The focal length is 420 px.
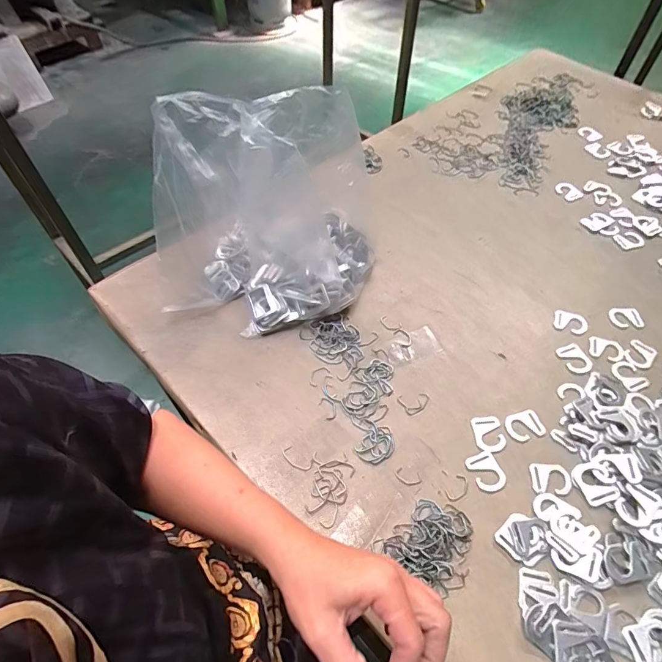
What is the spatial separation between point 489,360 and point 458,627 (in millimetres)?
322

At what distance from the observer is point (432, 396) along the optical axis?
1.736ft

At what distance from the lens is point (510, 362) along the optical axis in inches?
22.08

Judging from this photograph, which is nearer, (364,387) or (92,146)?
(364,387)

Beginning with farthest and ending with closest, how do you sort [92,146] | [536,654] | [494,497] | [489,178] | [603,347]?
[92,146]
[489,178]
[603,347]
[494,497]
[536,654]

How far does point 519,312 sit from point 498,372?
11.9 cm

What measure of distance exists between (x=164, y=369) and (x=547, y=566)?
1.650 feet

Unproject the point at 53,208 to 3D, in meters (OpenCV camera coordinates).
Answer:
(-0.768, -0.331, 1.217)

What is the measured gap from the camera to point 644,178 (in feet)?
2.74

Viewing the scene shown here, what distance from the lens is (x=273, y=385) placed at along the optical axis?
21.35 inches

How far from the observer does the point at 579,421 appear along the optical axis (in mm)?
500

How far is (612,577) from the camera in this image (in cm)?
39.0

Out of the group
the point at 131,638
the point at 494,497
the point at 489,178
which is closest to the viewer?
the point at 131,638

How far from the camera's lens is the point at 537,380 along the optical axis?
544mm

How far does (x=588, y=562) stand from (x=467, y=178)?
688 millimetres

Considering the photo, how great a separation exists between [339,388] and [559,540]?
0.29 meters

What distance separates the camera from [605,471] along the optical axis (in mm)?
455

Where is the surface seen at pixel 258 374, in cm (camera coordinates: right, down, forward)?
(-9.6, 5.9, 55.1)

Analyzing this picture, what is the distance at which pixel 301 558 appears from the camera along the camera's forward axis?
0.879ft

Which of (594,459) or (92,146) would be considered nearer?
(594,459)

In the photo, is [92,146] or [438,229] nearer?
[438,229]

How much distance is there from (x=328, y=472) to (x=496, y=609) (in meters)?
0.21

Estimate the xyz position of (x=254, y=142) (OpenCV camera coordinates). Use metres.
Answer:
(-0.083, -0.200, 0.482)
